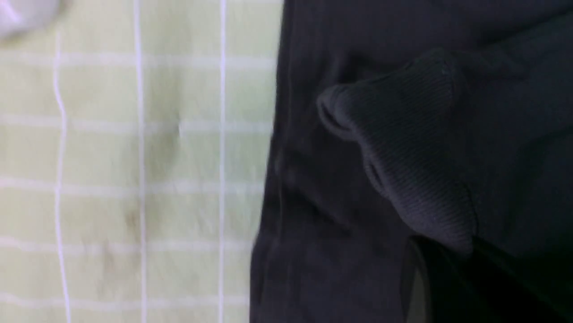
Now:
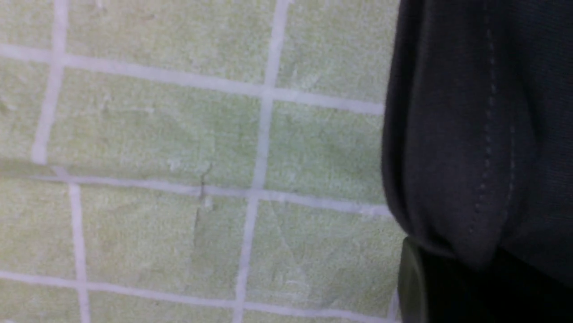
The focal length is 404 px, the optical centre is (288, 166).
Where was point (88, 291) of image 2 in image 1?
out of view
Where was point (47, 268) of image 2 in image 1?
out of view
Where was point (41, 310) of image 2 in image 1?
out of view
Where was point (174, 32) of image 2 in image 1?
out of view
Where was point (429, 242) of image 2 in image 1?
on the gripper
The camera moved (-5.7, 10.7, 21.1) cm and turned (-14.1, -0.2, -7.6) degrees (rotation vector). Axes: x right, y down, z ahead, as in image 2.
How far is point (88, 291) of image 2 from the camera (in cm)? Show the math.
Same point in image 1: out of view, so can't triangulate
Depth ~ 12.4 cm
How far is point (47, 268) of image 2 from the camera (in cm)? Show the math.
Same point in image 1: out of view, so can't triangulate
Depth ~ 12.0 cm
